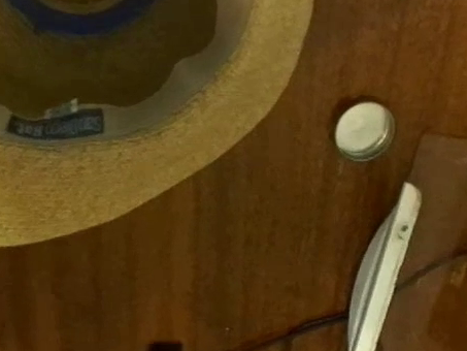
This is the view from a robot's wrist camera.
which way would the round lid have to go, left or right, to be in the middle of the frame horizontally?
Left.
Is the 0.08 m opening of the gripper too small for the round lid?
No.
